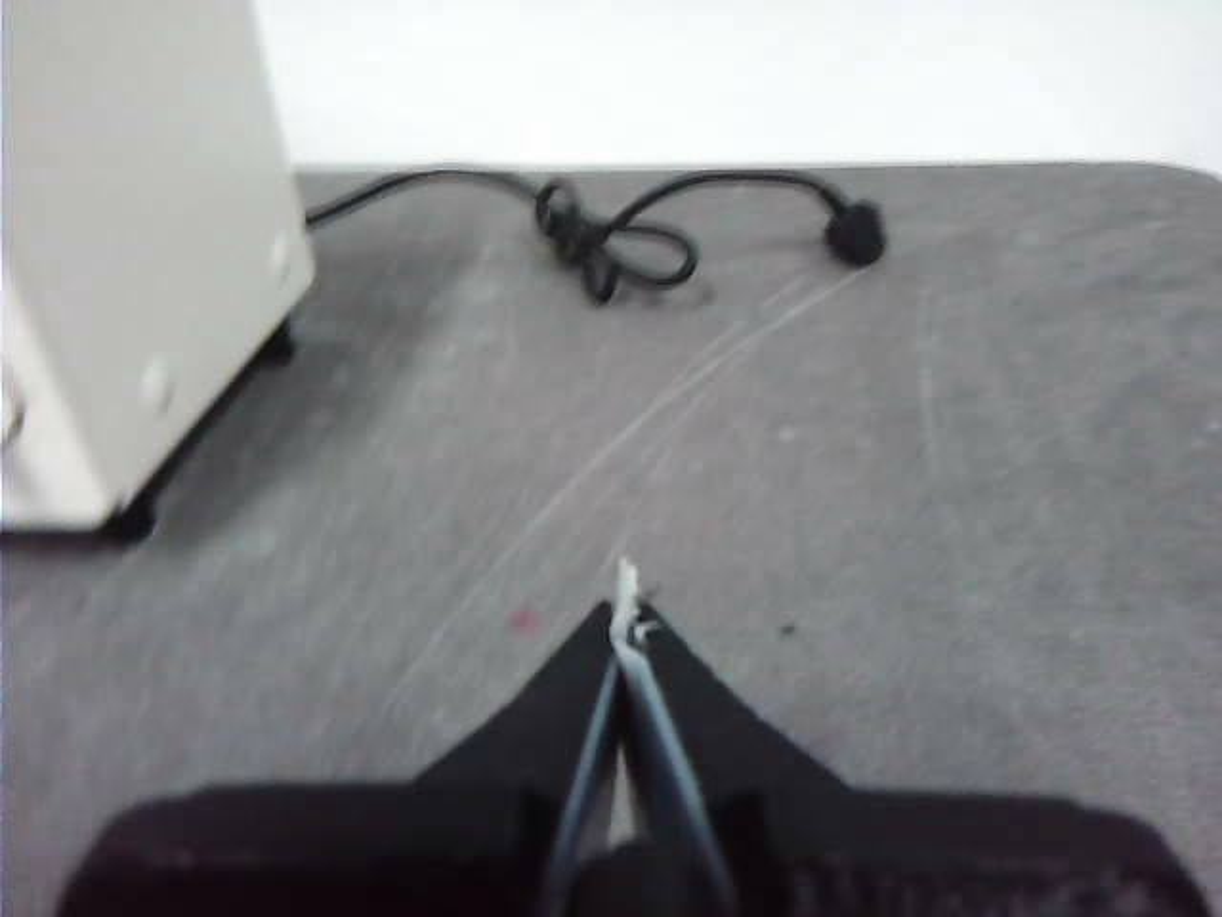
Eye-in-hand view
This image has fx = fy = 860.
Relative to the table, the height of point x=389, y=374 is 0.0 centimetres.
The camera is 21.1 centimetres above the table.
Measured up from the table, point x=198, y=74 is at 14.6 centimetres.
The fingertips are 11.4 centimetres off the table.
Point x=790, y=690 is 0.0 centimetres above the table.
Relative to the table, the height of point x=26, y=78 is 16.4 centimetres.
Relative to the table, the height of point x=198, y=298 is 7.2 centimetres.
